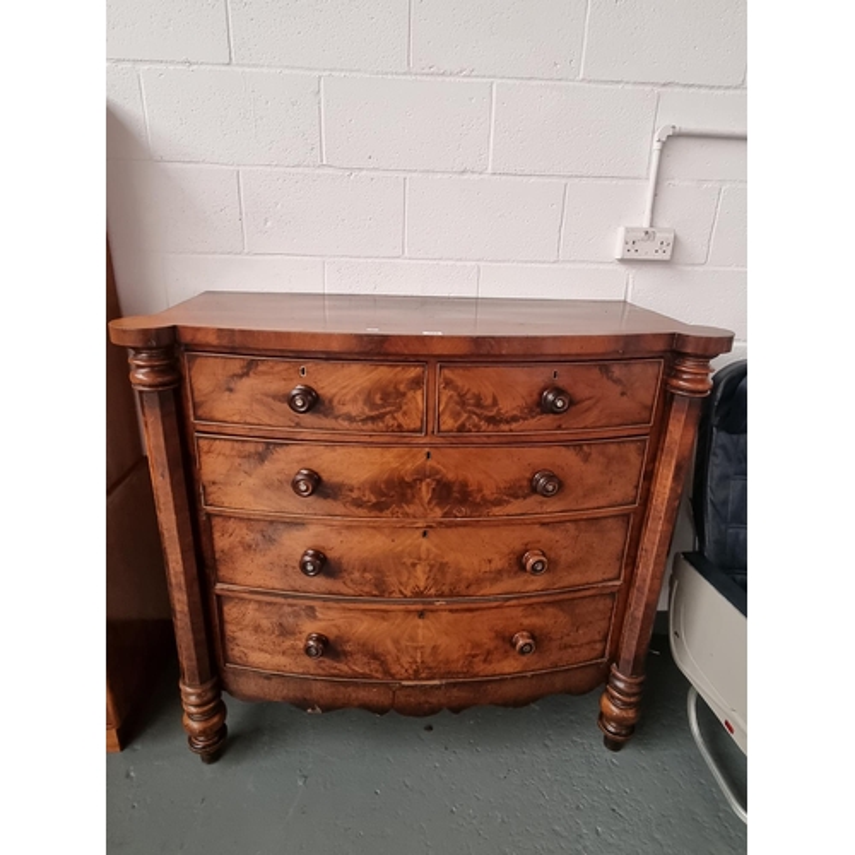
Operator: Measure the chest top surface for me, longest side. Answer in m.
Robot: 1.28 meters
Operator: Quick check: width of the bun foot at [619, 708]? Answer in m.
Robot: 0.09 meters
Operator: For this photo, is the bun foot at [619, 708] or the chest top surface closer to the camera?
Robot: the chest top surface
